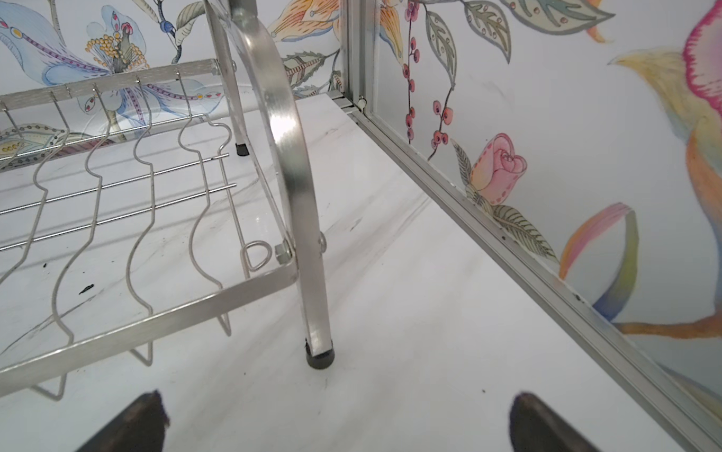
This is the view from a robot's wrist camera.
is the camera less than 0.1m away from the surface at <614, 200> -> No.
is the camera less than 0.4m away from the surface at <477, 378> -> Yes.
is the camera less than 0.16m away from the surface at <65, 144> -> No.
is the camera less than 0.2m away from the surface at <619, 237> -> No.
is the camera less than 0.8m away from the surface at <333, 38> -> Yes.
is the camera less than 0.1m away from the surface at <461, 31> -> No.
